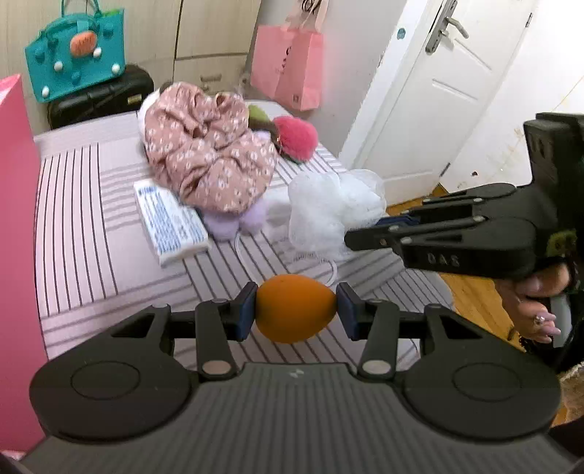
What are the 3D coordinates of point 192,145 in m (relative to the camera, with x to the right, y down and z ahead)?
(-0.069, -0.054, 0.171)

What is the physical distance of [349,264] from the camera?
22.6cm

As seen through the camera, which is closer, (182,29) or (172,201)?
(172,201)

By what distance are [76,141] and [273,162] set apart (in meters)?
0.24

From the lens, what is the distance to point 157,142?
166mm

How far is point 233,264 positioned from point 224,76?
108.9cm

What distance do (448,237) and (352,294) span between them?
0.217 feet

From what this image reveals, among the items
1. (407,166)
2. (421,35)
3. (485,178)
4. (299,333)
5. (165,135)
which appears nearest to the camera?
(299,333)

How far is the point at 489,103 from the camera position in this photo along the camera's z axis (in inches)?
41.33

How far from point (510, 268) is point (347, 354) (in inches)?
4.72

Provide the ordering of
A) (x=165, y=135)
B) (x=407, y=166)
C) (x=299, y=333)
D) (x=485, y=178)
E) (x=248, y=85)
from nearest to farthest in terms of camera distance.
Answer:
(x=299, y=333), (x=165, y=135), (x=248, y=85), (x=407, y=166), (x=485, y=178)

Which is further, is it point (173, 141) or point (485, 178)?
point (485, 178)

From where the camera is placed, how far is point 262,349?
16.0 centimetres

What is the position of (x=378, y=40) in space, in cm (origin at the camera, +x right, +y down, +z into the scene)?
(22.0, -48.4, 56.8)

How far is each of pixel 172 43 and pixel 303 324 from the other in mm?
1039

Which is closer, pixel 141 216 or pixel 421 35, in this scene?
pixel 141 216

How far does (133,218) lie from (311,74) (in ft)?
2.34

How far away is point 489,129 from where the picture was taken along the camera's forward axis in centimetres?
111.1

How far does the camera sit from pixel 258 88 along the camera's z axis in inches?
35.22

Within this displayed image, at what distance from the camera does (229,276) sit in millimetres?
188

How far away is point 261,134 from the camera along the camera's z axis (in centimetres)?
24.7

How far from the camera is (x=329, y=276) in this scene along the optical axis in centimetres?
21.2

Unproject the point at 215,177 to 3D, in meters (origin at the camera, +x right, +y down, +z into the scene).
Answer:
(-0.052, -0.032, 0.174)
